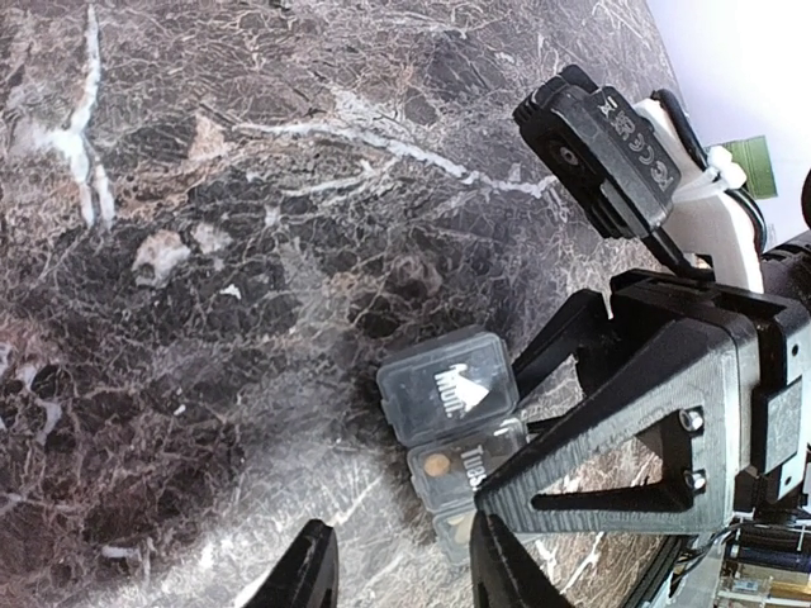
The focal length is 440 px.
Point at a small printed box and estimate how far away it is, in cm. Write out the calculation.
Position in the image: (449, 385)
Opposite edges: (384, 409), (508, 364)
Apparent size = sqrt((508 - 384)**2 + (409 - 364)**2) = 132 px
Physical size ~ 3.9 cm
Depth = focal length * physical size / apparent size = 440 * 3.9 / 132 = 13.0 cm
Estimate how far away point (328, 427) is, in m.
0.130
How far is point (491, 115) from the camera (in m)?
0.185
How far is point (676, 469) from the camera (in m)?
0.102
